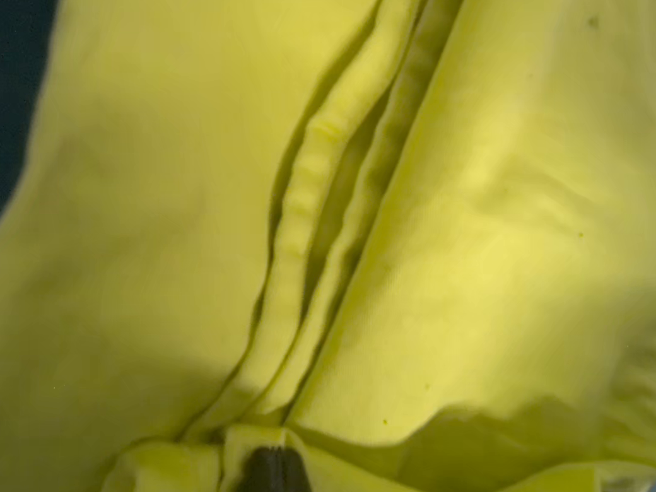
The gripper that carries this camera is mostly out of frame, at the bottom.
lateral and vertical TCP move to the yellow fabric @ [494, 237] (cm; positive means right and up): [+5.5, +4.0]
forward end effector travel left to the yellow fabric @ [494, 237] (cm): 3.3
